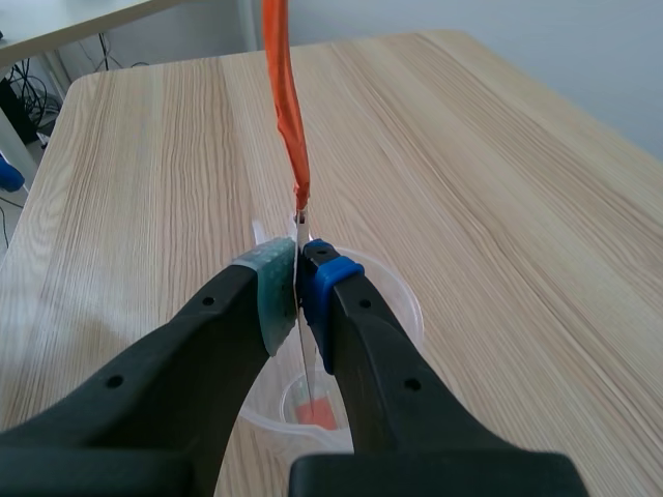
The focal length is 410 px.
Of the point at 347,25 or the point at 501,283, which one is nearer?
the point at 501,283

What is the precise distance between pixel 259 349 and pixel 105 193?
0.357 meters

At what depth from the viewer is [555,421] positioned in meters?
0.230

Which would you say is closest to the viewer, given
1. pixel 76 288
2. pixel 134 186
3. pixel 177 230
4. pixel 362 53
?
pixel 76 288

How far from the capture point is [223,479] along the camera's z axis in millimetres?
214

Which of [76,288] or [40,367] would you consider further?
[76,288]

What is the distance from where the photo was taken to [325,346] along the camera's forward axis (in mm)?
106

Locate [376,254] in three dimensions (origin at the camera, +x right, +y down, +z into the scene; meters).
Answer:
(0.031, 0.006, 0.327)

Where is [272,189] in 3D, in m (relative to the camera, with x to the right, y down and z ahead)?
(-0.062, -0.054, 0.387)

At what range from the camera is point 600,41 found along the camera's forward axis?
62.6cm

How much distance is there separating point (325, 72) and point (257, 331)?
53.9 cm

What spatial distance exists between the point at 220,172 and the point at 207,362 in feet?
1.162

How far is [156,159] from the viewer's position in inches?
16.81

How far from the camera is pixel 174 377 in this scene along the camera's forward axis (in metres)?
0.070

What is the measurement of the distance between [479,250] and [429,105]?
0.815ft

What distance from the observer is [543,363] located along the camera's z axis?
0.840 feet

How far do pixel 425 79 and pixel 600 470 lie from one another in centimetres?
48.9

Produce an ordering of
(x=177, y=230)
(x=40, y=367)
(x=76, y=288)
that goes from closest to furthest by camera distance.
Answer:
(x=40, y=367)
(x=76, y=288)
(x=177, y=230)

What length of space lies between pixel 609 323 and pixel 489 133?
25.4 centimetres

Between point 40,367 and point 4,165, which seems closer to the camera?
point 4,165

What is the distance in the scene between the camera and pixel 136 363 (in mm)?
68

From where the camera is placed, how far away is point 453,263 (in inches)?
12.51

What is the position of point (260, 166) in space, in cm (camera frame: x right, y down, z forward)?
(-7.9, -8.2, 41.5)
